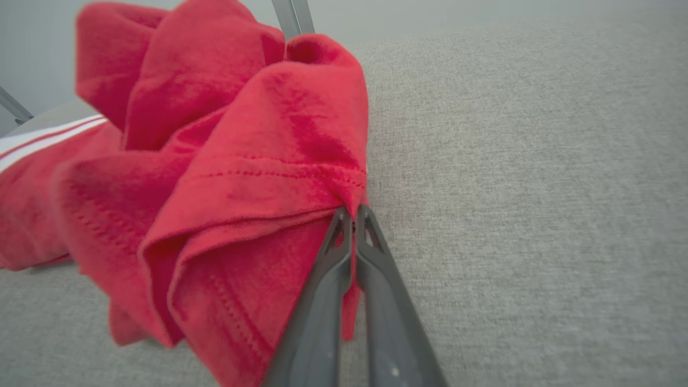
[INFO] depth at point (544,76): 179 mm
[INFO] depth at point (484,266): 104 mm
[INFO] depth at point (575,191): 117 mm
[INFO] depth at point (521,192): 122 mm
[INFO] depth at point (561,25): 235 mm
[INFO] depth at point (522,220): 113 mm
